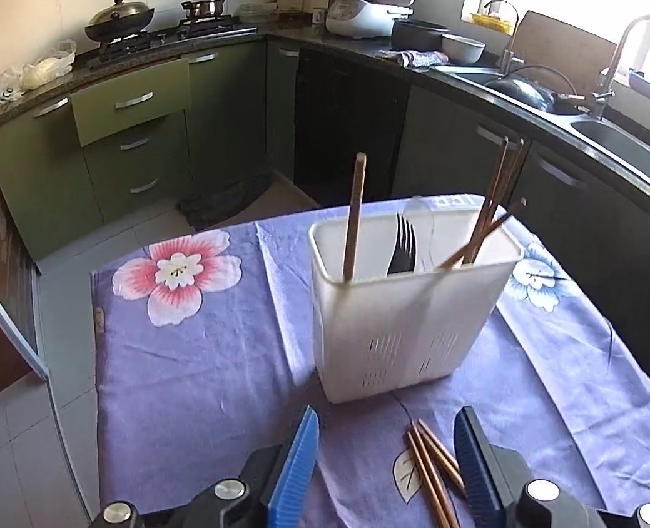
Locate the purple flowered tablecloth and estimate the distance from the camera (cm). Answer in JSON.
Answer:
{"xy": [188, 377], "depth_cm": 34.1}

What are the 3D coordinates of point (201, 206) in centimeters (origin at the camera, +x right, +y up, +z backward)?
(-60.4, 29.3, -180.8)

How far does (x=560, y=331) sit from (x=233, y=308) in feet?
1.241

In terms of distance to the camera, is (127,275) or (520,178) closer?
(127,275)

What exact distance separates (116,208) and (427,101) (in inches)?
54.11

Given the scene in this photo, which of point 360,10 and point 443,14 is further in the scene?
point 443,14

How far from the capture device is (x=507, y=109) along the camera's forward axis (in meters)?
0.776

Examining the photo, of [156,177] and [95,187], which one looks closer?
[95,187]

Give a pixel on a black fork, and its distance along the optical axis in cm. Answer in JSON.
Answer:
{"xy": [404, 246], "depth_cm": 26.8}

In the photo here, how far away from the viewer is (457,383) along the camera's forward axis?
339mm

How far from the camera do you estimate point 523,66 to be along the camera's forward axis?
1064mm

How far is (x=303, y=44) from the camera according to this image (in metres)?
1.314

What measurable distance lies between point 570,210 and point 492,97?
34.4cm

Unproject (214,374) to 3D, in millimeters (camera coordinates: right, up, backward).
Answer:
(-107, -100, -345)

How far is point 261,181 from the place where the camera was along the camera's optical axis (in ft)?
6.455

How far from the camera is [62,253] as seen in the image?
59.30 inches

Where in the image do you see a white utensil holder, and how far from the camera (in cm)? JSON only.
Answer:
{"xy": [410, 314], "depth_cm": 25.1}

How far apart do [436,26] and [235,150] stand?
1.061m

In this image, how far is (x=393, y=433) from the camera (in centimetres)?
30.2

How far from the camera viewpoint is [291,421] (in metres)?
0.310

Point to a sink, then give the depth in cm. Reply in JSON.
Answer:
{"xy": [626, 152], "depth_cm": 85.4}
